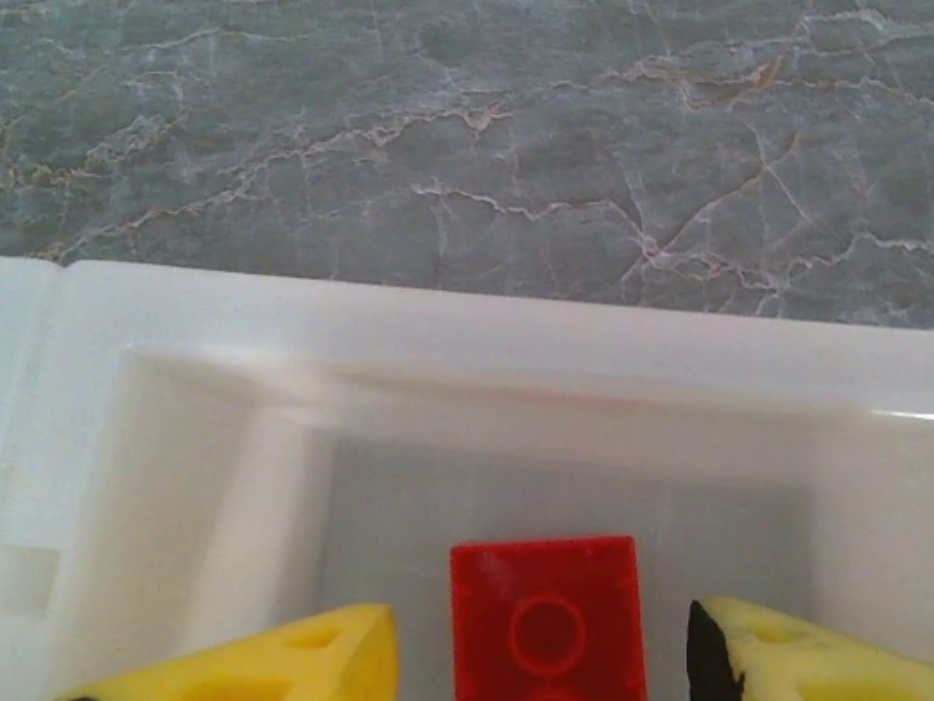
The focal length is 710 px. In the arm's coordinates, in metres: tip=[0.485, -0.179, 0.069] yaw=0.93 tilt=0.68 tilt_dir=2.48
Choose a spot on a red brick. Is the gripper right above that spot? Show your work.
Red brick: pixel (551, 671)
Where the gripper would land: (532, 630)
Gap right in the picture ≈ 0.003 m
Gap up in the picture ≈ -0.005 m
Picture right, in the arm's axes = (cos(yaw), sin(yaw)) = (cos(0.93), sin(0.93)) = (0.598, 0.802)
Picture up, in the arm's axes = (-sin(yaw), cos(yaw)) = (-0.802, 0.598)
Move = gap right × picture right + gap up × picture up = 0.003 × (0.598, 0.802) + (-0.005) × (-0.802, 0.598) = (0.006, -0.001) m
Target = tip + move = (0.485, -0.179) + (0.006, -0.001) = (0.491, -0.180) m
Distance to move = √(0.006² + (-0.001)²) = 0.006 m
Lined up (within 0.02 m)? 0.006 < 0.02, so yes
